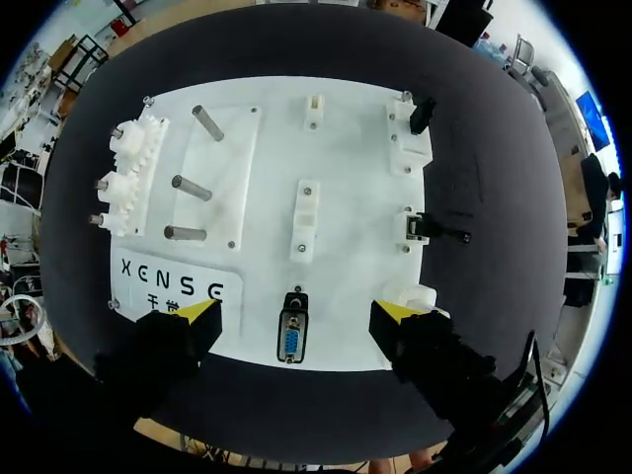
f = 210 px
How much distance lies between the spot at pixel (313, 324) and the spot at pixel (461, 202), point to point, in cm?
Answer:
17.2 cm.
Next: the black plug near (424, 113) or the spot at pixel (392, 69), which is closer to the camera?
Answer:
The black plug near (424, 113).
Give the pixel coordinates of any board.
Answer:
(346, 148)
